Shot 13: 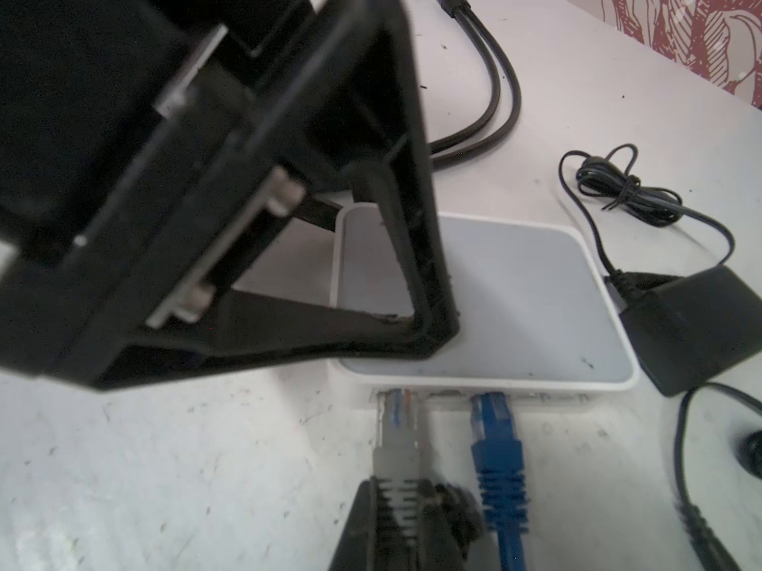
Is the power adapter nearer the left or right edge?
right
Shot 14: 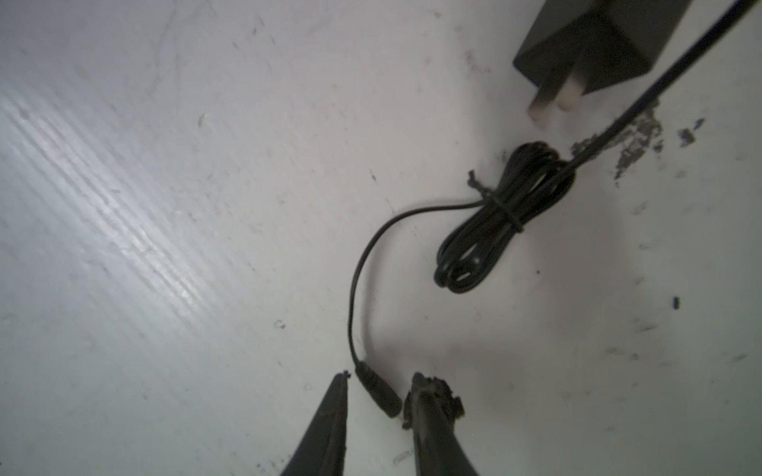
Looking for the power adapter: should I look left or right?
right
